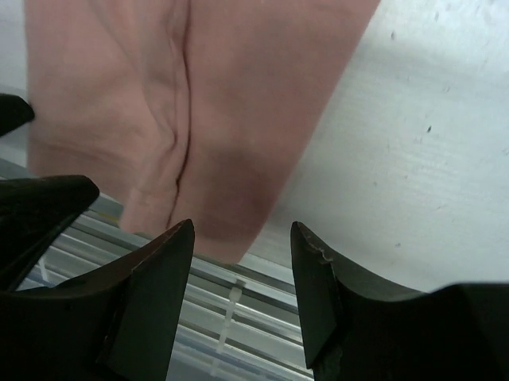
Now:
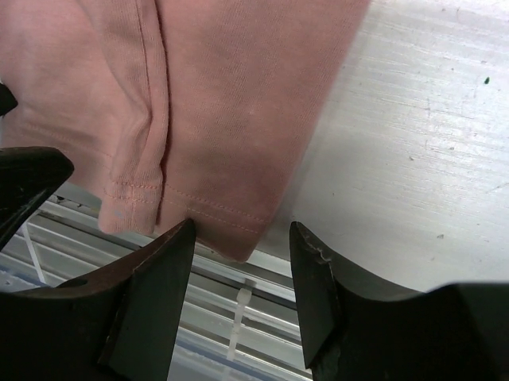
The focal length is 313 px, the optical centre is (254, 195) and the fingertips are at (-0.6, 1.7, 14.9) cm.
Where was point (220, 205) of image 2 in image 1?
[221, 214]
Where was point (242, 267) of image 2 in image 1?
[234, 268]
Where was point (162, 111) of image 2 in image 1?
[184, 138]
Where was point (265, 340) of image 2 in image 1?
[252, 335]
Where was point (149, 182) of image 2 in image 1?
[166, 194]
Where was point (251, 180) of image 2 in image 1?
[248, 195]
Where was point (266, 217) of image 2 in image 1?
[259, 226]
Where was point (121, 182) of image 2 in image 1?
[144, 191]
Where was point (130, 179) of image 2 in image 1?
[151, 190]
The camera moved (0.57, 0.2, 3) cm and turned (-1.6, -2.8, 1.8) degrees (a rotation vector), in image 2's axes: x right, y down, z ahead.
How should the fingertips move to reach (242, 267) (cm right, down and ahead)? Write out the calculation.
In image 1: (234, 268)
Lens distortion: small, but the shift is too small to rely on once the turn is undone
Depth by eye: about 18.0 cm
Right of the camera = (x - centre x) * depth / focal length = (242 - 254) * 18.0 / 313 = -0.7 cm
Down from the camera = (y - centre y) * depth / focal length = (267 - 195) * 18.0 / 313 = 4.1 cm
From the fingertips = (right, down, depth) - fingertips = (-0.7, 4.1, 18.0) - (-0.6, 1.7, 14.9) = (-0.1, 2.4, 3.1) cm
Between the fingers? no
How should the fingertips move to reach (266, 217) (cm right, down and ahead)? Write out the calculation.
In image 1: (259, 226)
Lens distortion: small
Corrected for the turn = (259, 226) rotated by (1.6, 2.8, -1.8) degrees = (275, 217)
Disparity in x = 275 - 266 = 9 px, too small to triangulate
Depth by eye: about 14.6 cm
Right of the camera = (x - centre x) * depth / focal length = (266 - 254) * 14.6 / 313 = 0.6 cm
Down from the camera = (y - centre y) * depth / focal length = (217 - 195) * 14.6 / 313 = 1.0 cm
From the fingertips = (right, down, depth) - fingertips = (0.6, 1.0, 14.6) - (-0.6, 1.7, 14.9) = (1.2, -0.7, -0.3) cm
Between the fingers? yes
